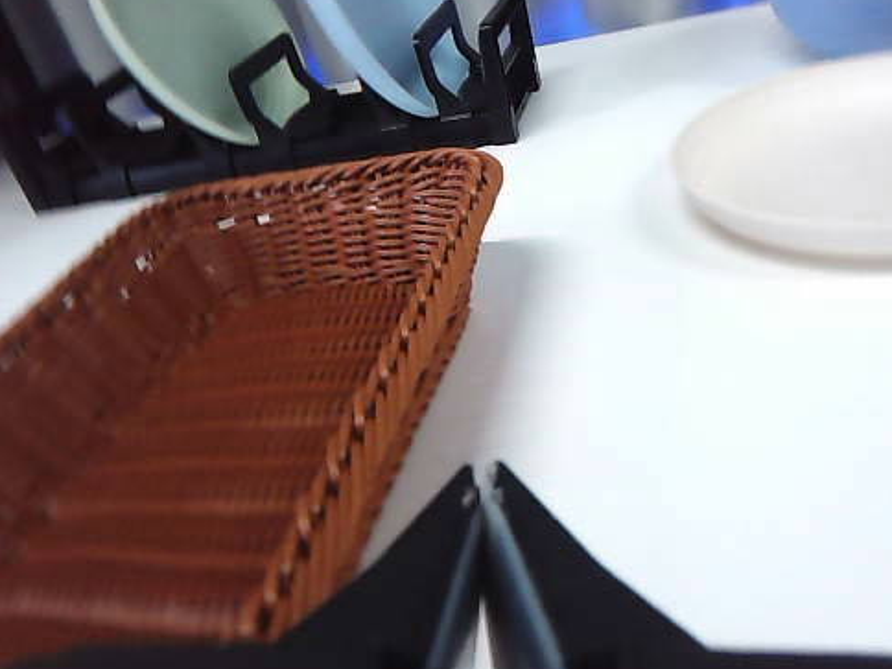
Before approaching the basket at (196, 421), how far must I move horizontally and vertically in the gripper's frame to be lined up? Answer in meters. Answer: 0.127 m left / 0.100 m down
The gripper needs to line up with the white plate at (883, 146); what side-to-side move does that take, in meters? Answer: 0.209 m right
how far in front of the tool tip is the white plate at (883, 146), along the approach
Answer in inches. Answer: about 12.7 in
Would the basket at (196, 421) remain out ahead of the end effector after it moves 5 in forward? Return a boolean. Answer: true
